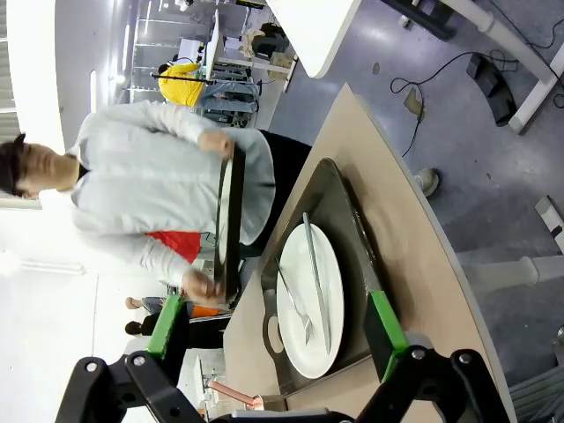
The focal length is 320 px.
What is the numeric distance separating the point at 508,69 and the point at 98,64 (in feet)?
15.935

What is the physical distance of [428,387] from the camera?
8.7cm

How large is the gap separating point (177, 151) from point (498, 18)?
1.335m

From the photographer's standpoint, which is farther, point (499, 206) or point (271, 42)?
point (271, 42)

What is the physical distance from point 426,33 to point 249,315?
1.549 metres

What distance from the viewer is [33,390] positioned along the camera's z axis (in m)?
3.290

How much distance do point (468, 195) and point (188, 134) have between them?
1.063 m

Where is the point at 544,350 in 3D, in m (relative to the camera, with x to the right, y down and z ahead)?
(0.874, 0.446, 0.736)

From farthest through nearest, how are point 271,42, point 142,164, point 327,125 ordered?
point 271,42 → point 142,164 → point 327,125

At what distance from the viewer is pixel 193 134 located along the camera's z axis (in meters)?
0.766

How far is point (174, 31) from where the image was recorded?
510.6cm

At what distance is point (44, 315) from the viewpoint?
13.596 feet

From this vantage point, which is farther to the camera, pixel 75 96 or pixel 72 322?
pixel 72 322

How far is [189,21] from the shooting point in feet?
16.316

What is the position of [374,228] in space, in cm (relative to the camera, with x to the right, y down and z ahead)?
(11.7, 1.5, 39.7)

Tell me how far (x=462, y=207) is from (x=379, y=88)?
3.046ft

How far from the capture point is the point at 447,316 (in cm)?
26.9

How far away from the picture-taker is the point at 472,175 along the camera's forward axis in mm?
1116

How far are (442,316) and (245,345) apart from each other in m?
0.795

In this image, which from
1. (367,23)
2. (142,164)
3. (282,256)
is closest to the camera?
(282,256)

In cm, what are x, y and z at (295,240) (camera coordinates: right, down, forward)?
(2.3, 4.2, 57.5)

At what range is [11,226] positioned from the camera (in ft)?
13.256
